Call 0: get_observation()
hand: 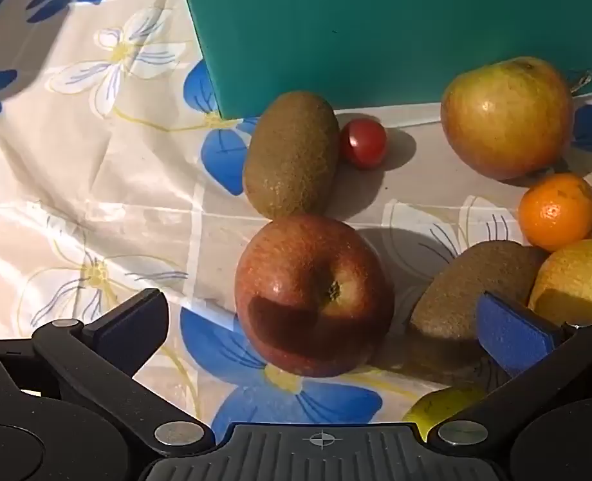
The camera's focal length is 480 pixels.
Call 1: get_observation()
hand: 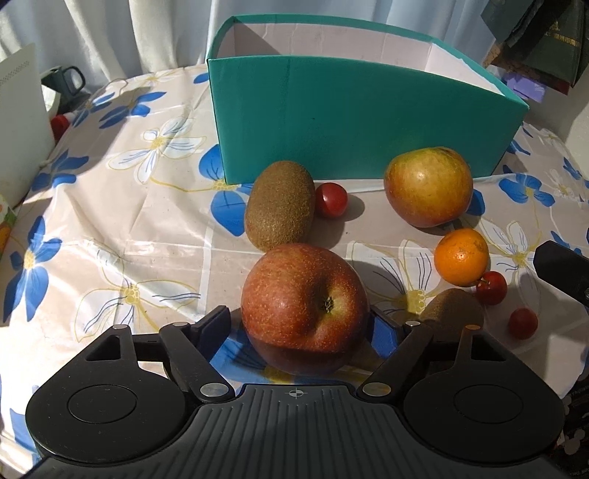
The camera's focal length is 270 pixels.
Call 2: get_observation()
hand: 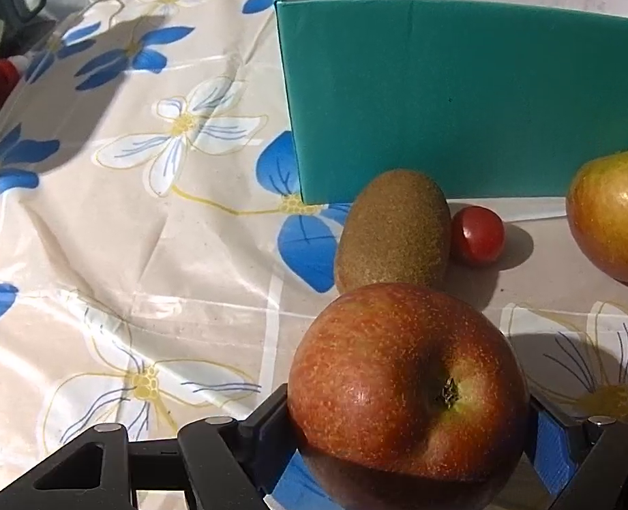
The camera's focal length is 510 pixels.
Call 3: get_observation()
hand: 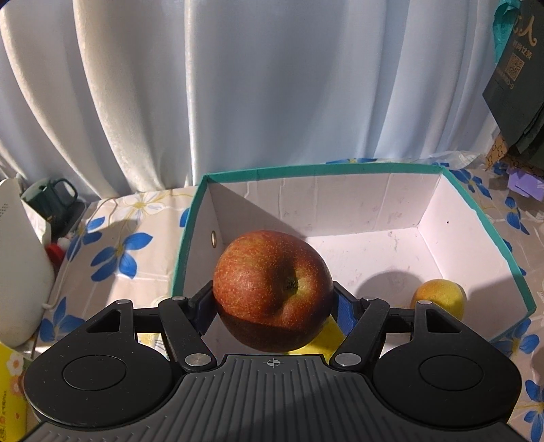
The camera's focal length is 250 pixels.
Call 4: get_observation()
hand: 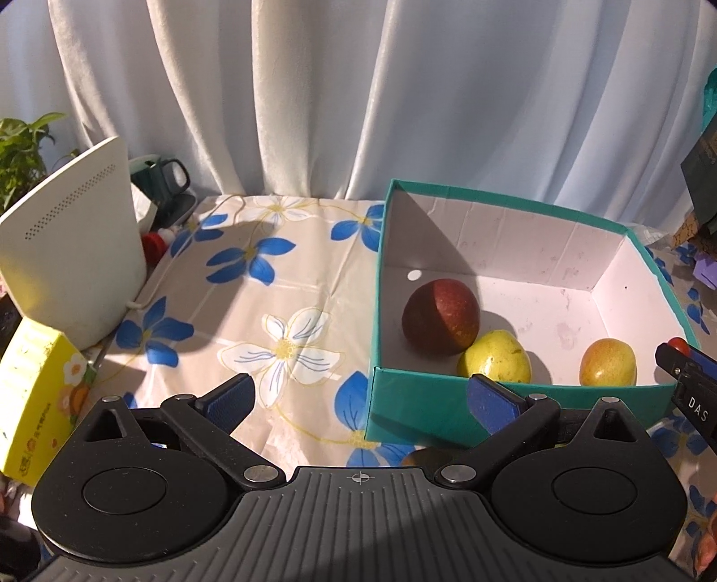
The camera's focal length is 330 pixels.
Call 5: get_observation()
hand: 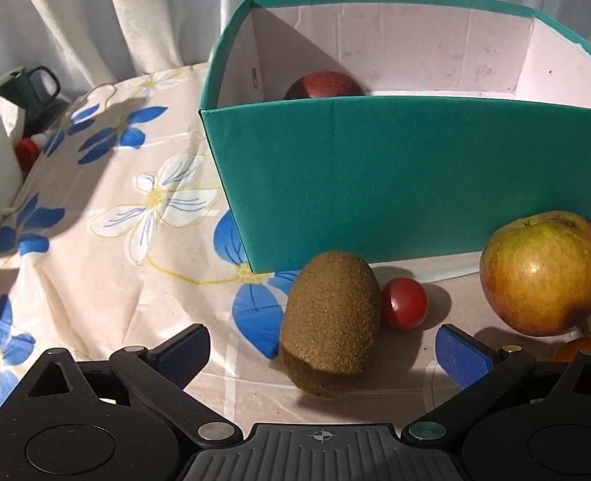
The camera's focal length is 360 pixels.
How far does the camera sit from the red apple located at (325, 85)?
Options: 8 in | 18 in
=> 8 in
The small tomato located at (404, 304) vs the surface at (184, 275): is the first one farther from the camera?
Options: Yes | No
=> No
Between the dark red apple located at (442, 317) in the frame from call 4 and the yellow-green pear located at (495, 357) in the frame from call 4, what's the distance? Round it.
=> 2 in
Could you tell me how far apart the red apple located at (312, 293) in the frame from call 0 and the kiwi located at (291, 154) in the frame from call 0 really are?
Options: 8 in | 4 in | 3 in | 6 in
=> 3 in
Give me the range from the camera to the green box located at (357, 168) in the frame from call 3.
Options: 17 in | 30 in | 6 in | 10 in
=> 10 in
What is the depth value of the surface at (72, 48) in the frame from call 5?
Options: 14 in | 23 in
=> 14 in
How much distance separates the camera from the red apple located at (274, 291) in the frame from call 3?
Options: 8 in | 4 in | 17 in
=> 4 in
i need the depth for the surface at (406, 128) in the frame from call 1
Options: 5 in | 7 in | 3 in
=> 7 in
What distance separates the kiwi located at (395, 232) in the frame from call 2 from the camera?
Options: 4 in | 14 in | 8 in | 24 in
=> 8 in
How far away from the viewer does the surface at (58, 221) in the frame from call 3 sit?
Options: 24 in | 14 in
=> 14 in
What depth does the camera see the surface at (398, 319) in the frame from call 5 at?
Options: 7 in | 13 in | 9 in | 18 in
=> 7 in
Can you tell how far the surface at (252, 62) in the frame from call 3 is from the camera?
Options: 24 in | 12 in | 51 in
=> 12 in
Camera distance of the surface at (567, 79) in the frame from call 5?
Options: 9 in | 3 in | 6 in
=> 9 in
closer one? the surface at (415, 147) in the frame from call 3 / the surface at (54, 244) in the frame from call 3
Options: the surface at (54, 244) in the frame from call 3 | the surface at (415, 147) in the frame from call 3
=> the surface at (54, 244) in the frame from call 3
